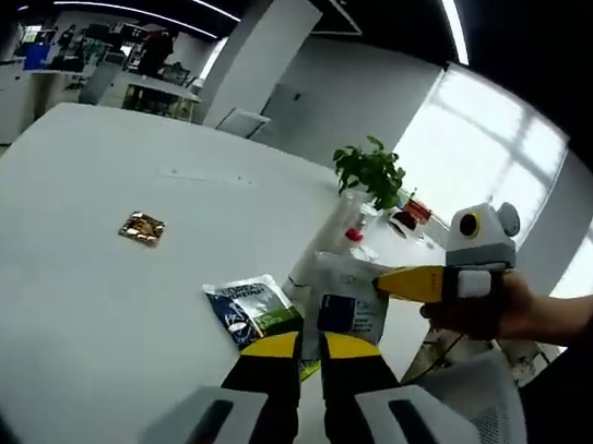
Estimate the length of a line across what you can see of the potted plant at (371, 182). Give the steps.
Physical size ≈ 32.9 cm
Edge pixels: (356, 146), (383, 209)
Size in the image = sqrt((383 - 356)^2 + (209 - 146)^2) = 69 px
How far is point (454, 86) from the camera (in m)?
1.904
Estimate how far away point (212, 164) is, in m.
0.625
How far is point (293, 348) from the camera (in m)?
0.096
